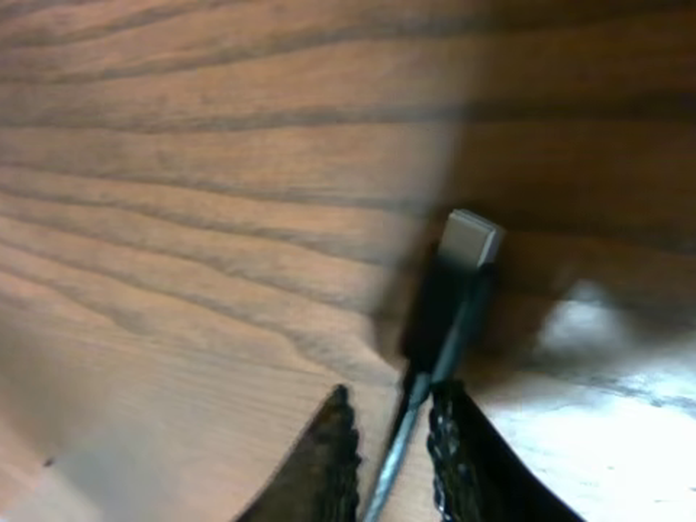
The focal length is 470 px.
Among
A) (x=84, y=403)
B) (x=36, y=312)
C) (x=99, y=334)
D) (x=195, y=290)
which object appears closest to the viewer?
(x=195, y=290)

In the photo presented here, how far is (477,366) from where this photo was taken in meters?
0.091

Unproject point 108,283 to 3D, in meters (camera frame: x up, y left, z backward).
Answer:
(-0.007, 0.075, -0.153)

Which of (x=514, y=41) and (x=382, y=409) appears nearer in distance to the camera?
(x=514, y=41)

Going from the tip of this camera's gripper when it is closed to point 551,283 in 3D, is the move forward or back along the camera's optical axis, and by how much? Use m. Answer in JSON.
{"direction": "back", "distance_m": 0.021}

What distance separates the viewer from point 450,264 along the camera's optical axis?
3.13 inches

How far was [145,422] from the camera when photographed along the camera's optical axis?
202 millimetres

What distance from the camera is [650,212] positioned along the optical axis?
61 millimetres

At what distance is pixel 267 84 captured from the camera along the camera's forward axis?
0.272 ft

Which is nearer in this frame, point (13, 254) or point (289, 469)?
point (289, 469)

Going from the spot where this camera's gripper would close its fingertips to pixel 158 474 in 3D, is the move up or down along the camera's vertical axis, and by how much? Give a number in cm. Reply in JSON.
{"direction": "down", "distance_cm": 6.8}

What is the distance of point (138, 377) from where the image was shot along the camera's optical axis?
7.12 inches

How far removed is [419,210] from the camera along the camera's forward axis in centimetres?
8.0

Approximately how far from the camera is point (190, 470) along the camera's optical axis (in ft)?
0.672

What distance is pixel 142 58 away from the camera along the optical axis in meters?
0.095

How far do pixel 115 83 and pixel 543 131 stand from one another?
0.088 metres

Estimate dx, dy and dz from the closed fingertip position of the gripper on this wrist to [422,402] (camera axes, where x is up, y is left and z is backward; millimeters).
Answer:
(4, -10, -5)

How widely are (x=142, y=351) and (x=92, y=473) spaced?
18.3cm

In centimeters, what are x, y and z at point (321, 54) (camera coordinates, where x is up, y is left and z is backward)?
(3.3, 0.4, -7.5)

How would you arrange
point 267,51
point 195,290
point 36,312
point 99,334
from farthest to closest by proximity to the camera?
point 36,312
point 99,334
point 195,290
point 267,51

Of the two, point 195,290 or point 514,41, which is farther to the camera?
point 195,290

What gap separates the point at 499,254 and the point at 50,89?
112 mm

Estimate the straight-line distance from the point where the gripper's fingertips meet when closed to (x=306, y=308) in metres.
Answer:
0.031

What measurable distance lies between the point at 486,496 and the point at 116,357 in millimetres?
159

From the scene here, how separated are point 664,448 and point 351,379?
6.5 centimetres

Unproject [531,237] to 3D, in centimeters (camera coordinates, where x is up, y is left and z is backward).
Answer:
(0.4, -2.9, -7.2)

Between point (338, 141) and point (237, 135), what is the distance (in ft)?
0.076
